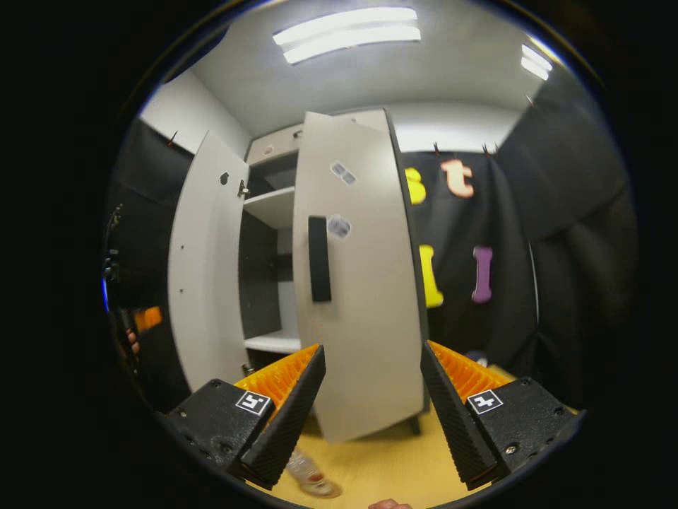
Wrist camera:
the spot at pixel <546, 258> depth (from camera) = 637 millimetres.
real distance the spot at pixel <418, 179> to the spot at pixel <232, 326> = 1116 millimetres.
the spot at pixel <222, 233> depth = 571 millimetres.
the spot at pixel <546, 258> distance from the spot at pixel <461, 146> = 917 millimetres.
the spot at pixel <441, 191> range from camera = 967 millimetres.
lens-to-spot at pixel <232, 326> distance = 544 millimetres.
